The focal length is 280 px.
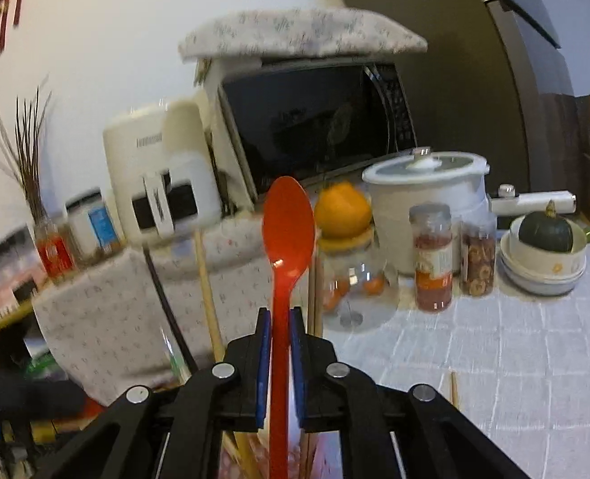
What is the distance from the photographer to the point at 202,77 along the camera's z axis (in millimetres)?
573

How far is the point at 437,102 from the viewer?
669 mm

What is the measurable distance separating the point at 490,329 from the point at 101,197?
2.430 feet

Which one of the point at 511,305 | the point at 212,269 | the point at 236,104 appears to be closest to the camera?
the point at 511,305

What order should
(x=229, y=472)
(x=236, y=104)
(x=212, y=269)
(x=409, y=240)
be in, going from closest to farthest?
(x=229, y=472) < (x=409, y=240) < (x=236, y=104) < (x=212, y=269)

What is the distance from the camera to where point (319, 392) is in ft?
0.238

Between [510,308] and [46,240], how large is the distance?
0.843m

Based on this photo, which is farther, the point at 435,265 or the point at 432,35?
the point at 432,35

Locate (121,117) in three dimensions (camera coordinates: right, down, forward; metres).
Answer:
(-0.347, -0.252, 0.441)

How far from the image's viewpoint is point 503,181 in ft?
1.912

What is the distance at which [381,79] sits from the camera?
1.823ft

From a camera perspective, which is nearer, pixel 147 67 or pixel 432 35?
pixel 432 35

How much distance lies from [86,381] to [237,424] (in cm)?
64.1

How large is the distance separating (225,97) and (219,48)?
98 millimetres

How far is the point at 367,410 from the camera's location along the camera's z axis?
60 millimetres

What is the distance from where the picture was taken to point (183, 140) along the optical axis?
0.503 meters

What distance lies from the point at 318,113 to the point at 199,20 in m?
0.567

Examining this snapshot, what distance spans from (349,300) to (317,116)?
36.3cm

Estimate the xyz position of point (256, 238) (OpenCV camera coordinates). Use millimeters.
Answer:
(-79, -2, 561)

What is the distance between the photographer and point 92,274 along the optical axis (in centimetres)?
45.6

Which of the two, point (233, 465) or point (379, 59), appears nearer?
point (233, 465)

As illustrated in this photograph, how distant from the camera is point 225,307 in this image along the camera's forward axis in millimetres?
566

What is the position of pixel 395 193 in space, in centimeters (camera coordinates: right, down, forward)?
(15.1, -7.0, 39.4)
